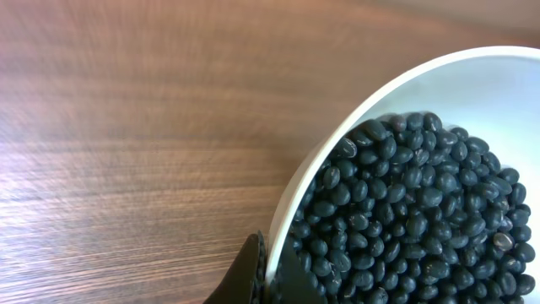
Of the spot at pixel (497, 111) and the spot at pixel (183, 279), which one is farther from the camera?
=> spot at pixel (183, 279)
Depth of the spot at pixel (430, 187) from the viewer in centimetres? Just the number.
=> 11.9
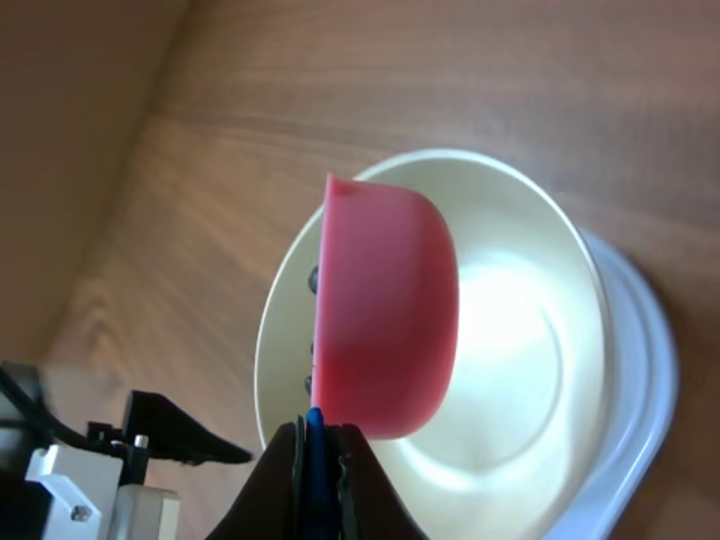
Of the spot at pixel (77, 291) and the spot at pixel (509, 42), which one is farther from the camera?
=> spot at pixel (77, 291)
Depth of the spot at pixel (719, 201) from the viewer in centimetres? Just the number.
=> 22.5
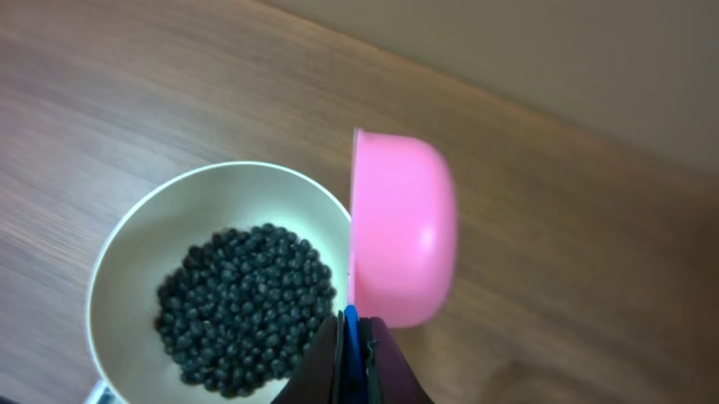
Of the spot at pixel (666, 195) and the spot at pixel (388, 384), which one is farther from the camera?
=> spot at pixel (666, 195)
Depth of the spot at pixel (466, 244) from the viewer in centimetres? Just the number.
=> 35.6
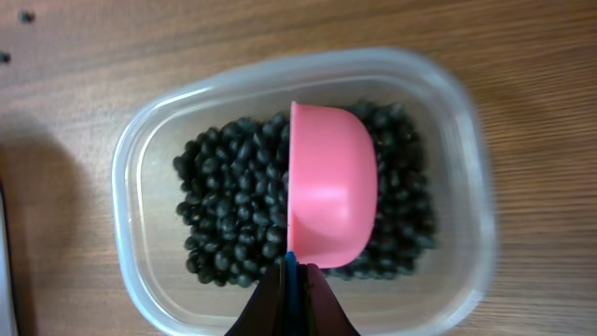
Of the spot at pixel (498, 275) and the spot at pixel (20, 223), which one is farther from the camera?
=> spot at pixel (20, 223)
Depth of the spot at pixel (504, 36) from the viewer in centimetres? Just the number.
=> 17.3
